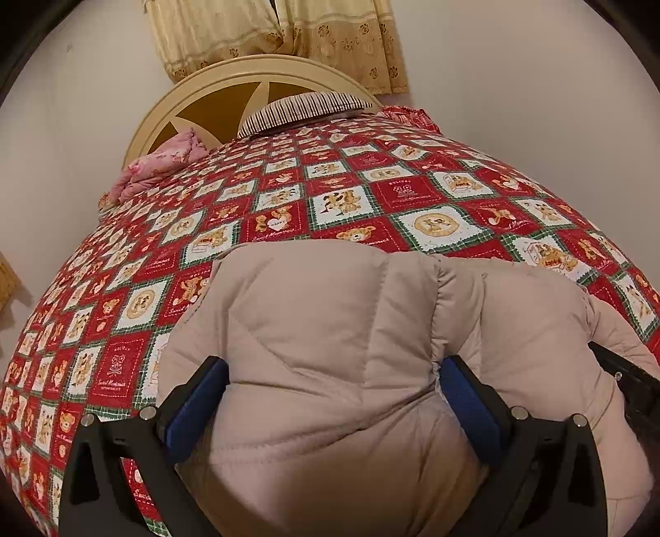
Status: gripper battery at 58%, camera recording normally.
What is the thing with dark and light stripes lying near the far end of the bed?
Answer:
It looks like a pillow.
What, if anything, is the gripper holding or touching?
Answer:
It is touching a puffy, quilted beige fabric item, with its two jaws pressed into the folds.
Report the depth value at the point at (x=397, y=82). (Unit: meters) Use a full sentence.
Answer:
The estimated depth of the point at (x=397, y=82) from the camera is 1.123 meters.
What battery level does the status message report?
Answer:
The status message reports a gripper battery level of 58%.
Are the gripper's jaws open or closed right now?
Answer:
The jaws are open, with a wide gap between the two blue pads.
